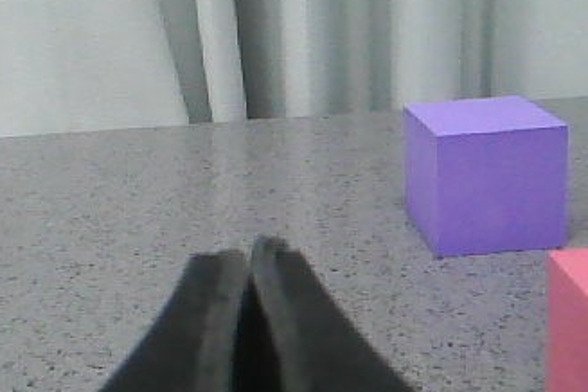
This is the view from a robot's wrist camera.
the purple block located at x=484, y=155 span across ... 7.7cm.
